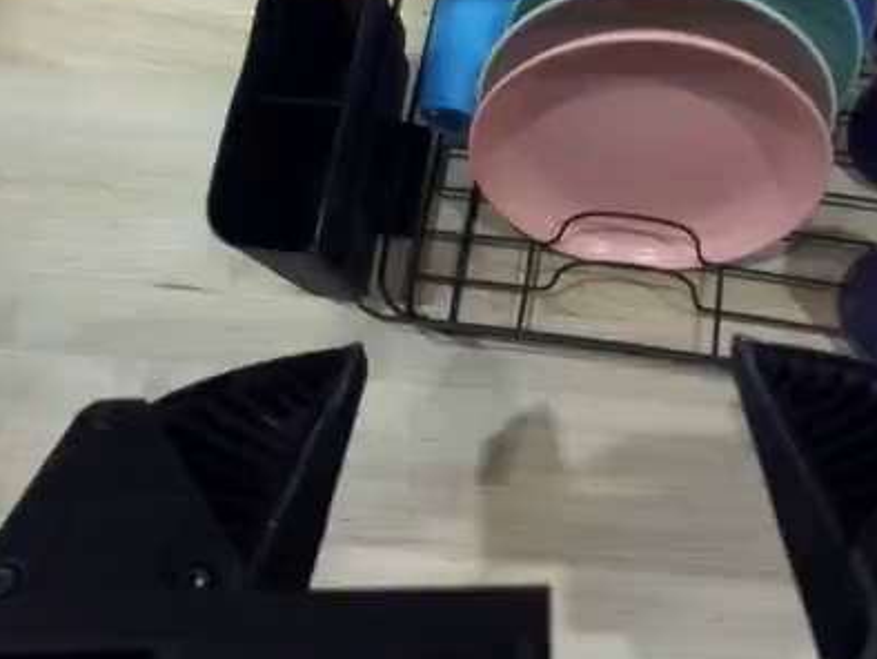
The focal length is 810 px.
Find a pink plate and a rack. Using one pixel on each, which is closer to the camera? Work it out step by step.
Pink plate: pixel (644, 125), depth ~ 39.8 cm
Rack: pixel (479, 283), depth ~ 47.6 cm
Depths: 39.8 < 47.6
Closer to the camera: pink plate
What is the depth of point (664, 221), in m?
0.443
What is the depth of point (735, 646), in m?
0.426
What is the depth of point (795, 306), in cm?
47.3
